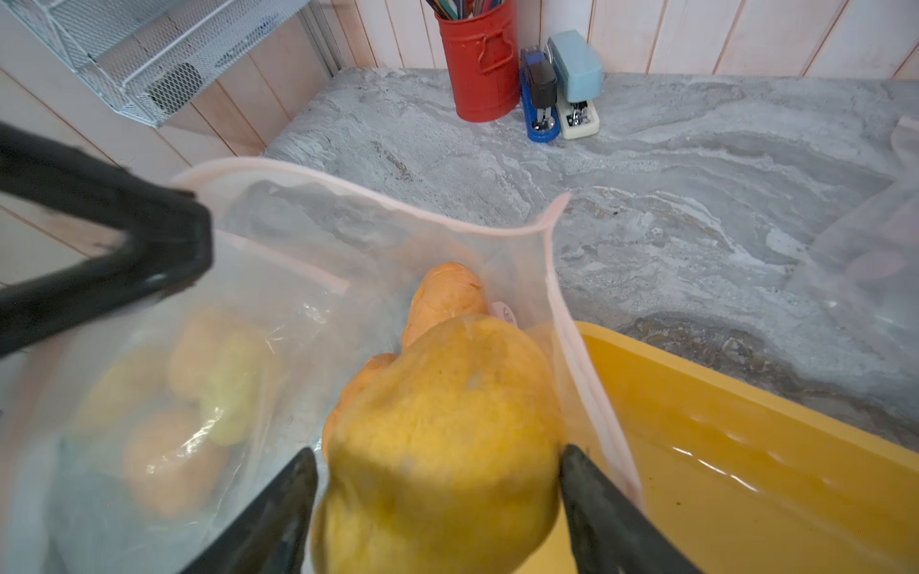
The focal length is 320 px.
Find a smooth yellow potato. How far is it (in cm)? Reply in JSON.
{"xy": [448, 439], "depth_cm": 8.3}
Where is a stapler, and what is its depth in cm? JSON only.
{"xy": [572, 56], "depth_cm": 36.4}
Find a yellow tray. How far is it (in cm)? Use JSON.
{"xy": [777, 491], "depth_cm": 18.7}
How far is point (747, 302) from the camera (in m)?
0.247
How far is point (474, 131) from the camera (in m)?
0.440
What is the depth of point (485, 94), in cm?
41.3
